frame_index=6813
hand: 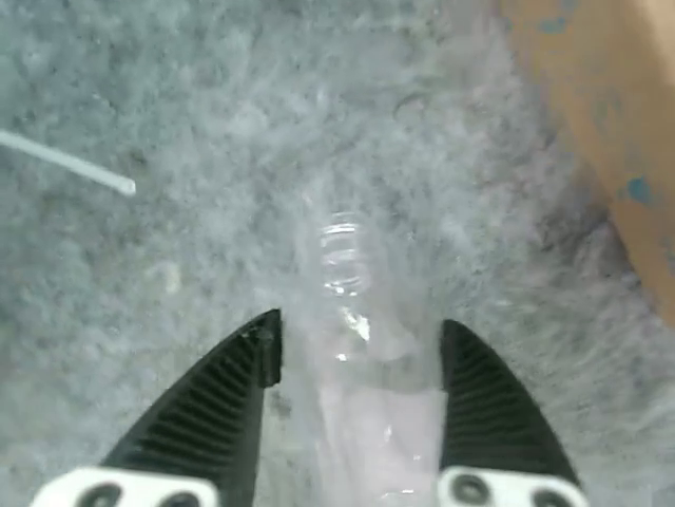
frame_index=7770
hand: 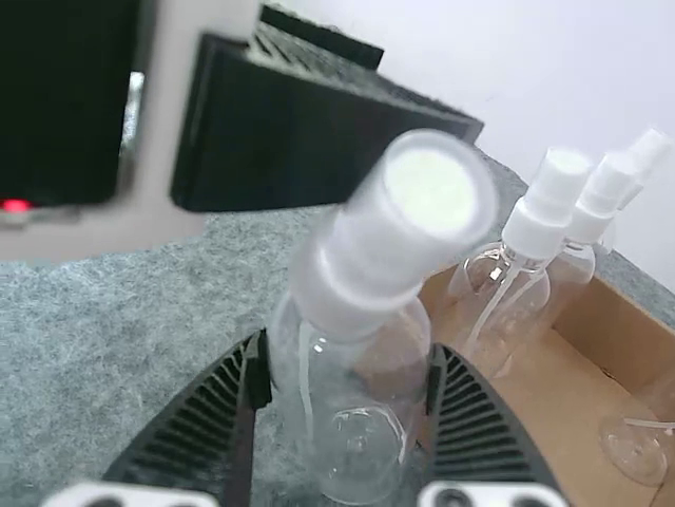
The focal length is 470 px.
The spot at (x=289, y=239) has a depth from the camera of 32.6 centimeters.
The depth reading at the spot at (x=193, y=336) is 25.2 centimeters.
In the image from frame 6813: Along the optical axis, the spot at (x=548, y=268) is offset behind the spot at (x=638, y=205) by 3.3 centimeters.
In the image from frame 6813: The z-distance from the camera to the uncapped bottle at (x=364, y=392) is 14.9 centimeters.
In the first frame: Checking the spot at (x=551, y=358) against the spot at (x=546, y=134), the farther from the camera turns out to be the spot at (x=551, y=358).
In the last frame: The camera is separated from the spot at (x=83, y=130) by 6.2 centimeters.
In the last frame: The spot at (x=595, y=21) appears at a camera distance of 39.9 centimeters.
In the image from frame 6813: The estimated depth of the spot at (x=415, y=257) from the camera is 14.8 centimeters.
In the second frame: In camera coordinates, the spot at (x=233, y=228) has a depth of 32.1 centimeters.
